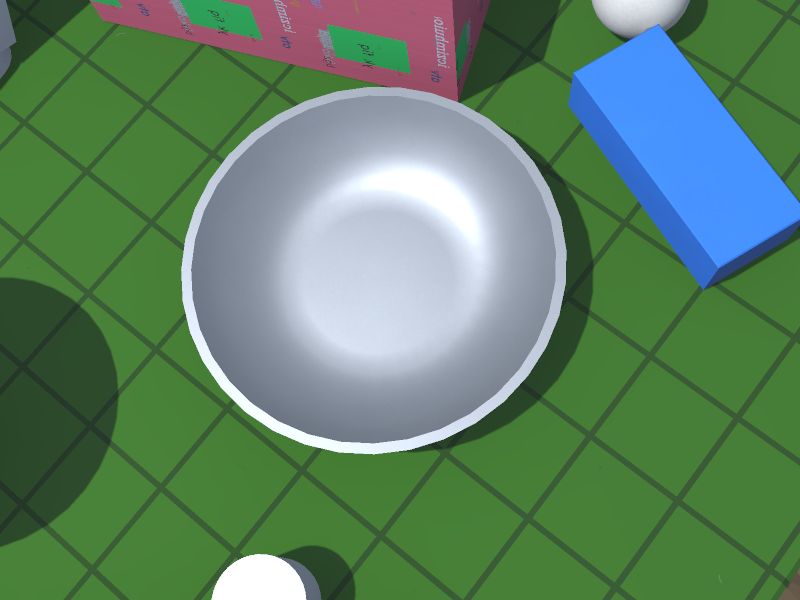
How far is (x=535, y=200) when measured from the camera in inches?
11.47

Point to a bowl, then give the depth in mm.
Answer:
[373,270], 307 mm

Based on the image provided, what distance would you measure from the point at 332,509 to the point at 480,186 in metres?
0.108

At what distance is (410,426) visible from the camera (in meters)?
0.279

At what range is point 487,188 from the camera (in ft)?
0.997

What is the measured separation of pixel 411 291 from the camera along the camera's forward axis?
0.304 meters

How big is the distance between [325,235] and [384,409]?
0.199 feet

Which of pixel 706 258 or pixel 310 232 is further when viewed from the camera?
pixel 310 232

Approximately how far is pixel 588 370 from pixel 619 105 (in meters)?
0.081

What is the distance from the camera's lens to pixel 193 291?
290 mm

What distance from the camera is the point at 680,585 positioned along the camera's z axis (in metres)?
0.277

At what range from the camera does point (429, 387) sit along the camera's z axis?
0.292 m

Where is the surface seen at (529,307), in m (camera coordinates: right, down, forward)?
(0.038, 0.002, 0.288)

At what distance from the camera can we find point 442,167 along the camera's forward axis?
12.19 inches

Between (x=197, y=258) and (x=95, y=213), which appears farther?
(x=95, y=213)

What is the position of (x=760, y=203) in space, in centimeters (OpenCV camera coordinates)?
(10.4, -2.8, 28.4)
